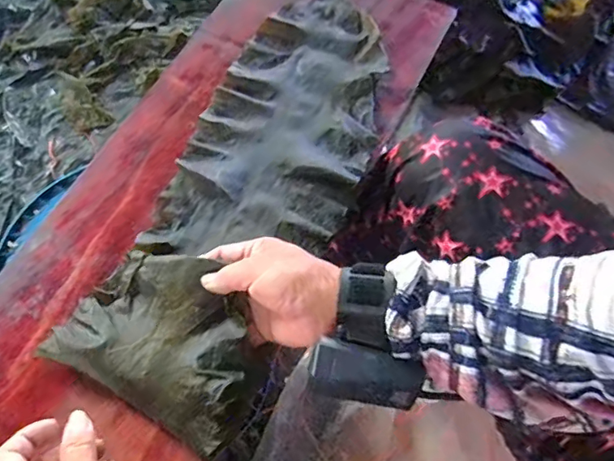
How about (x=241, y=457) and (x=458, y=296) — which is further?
(x=241, y=457)

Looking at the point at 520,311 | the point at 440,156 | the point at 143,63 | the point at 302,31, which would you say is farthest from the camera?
the point at 143,63

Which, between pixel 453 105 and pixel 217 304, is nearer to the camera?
pixel 217 304

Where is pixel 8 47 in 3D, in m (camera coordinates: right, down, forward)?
(-0.645, -0.397, 1.036)

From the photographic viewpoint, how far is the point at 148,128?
53.6 cm

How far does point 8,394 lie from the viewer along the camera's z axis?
1.258 ft

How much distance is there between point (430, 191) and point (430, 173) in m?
0.02

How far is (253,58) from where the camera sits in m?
0.59

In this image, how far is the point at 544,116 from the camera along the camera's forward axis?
3.772 ft

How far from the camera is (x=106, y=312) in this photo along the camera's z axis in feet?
1.35

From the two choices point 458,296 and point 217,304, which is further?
point 217,304

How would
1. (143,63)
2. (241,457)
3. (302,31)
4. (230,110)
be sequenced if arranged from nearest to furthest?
(230,110) < (302,31) < (241,457) < (143,63)

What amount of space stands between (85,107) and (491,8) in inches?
33.05

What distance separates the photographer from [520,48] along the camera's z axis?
1.15m

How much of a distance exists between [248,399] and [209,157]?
0.40 meters

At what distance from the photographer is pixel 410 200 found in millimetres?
509

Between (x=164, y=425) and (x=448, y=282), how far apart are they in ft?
0.77

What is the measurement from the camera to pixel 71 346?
15.10 inches

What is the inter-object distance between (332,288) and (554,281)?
12.9 centimetres

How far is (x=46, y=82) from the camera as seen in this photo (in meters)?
1.02

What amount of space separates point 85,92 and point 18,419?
0.82m

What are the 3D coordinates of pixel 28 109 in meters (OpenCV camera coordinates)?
(-0.571, -0.249, 0.984)

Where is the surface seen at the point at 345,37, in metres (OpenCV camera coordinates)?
(0.040, -0.222, 0.623)
